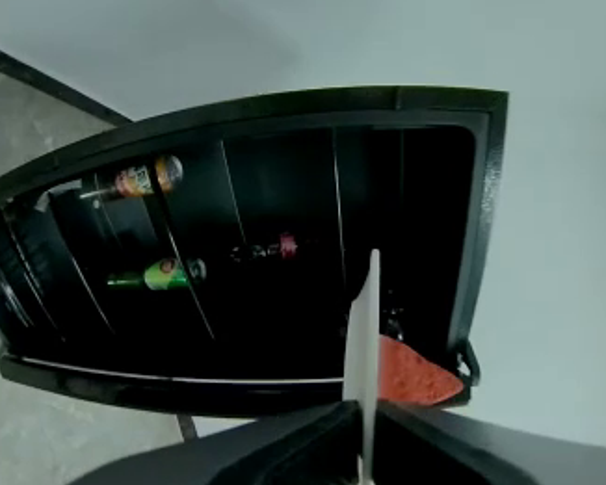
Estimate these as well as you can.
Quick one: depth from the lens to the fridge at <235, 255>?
~61.4 centimeters

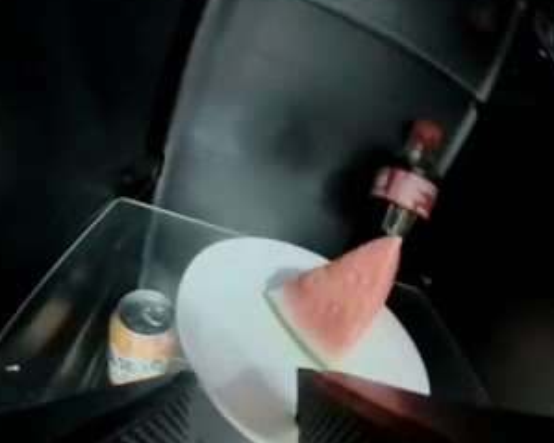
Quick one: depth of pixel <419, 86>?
~24.6 centimeters

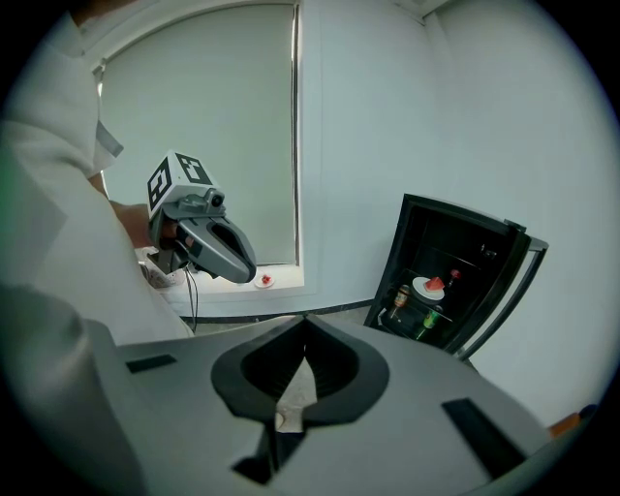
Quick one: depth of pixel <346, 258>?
~98.8 centimeters

